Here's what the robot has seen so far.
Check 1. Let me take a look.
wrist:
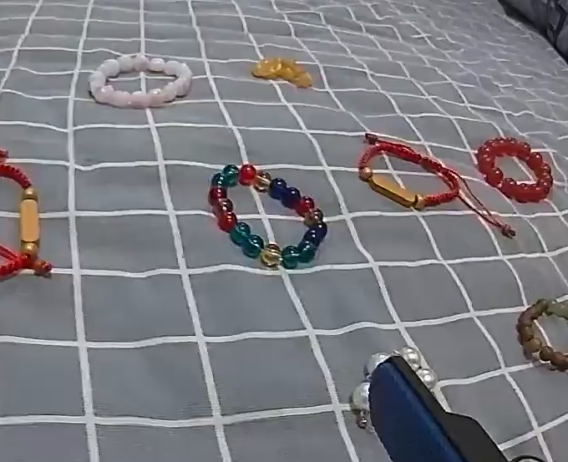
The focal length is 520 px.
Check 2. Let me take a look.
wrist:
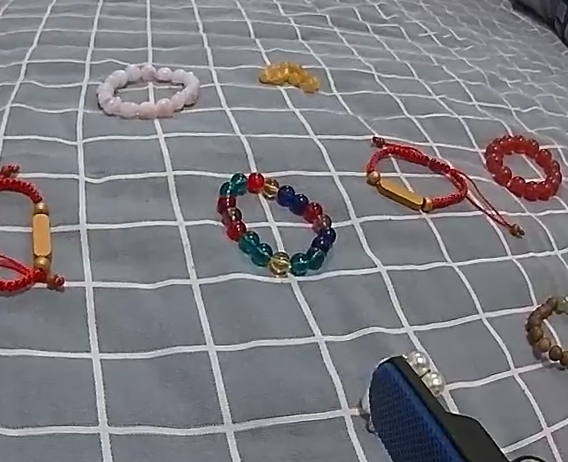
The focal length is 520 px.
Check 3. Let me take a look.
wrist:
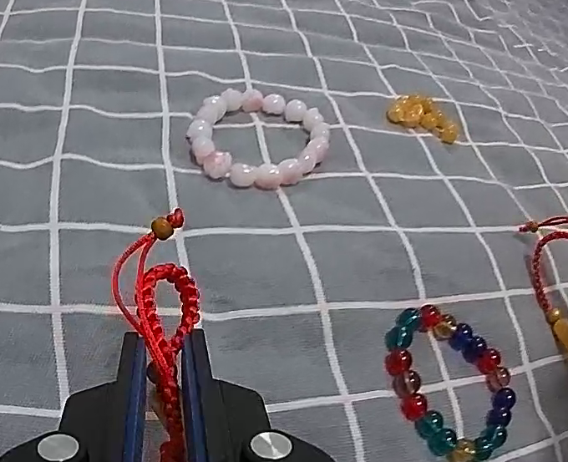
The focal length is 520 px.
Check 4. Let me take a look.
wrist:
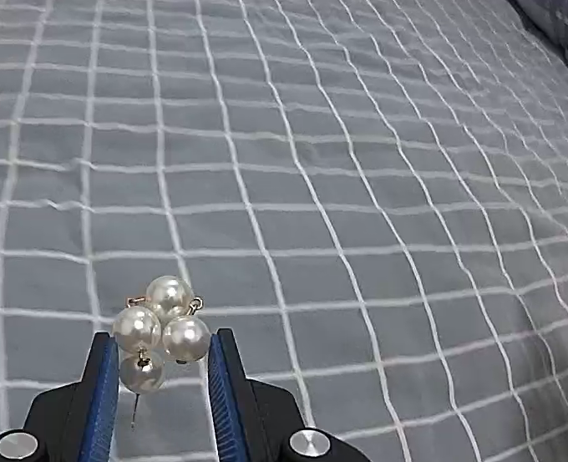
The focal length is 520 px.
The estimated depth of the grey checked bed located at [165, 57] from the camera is 41.1 cm.
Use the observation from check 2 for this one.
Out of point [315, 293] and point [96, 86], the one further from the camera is point [96, 86].
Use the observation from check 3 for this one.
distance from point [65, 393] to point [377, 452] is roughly 11.0 cm
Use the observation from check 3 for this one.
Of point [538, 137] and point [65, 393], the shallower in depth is point [65, 393].
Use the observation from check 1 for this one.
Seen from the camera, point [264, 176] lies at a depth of 28.8 cm.
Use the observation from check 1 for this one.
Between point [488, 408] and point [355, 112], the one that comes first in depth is point [488, 408].
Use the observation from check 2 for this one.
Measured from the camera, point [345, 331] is 23.7 cm away.
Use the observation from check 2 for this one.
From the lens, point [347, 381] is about 21.7 cm away.
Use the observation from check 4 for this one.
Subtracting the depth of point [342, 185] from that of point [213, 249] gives -7.8 cm.
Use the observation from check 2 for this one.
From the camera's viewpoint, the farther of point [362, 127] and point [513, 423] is point [362, 127].
